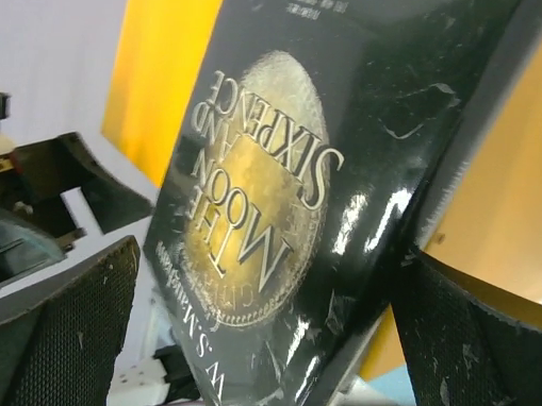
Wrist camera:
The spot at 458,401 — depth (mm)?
Approximately 94 mm.
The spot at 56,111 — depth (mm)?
Approximately 745 mm.
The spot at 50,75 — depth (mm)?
Approximately 722 mm.
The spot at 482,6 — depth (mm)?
Approximately 106 mm.
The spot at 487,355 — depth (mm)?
Approximately 81 mm.
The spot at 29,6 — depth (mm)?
Approximately 672 mm.
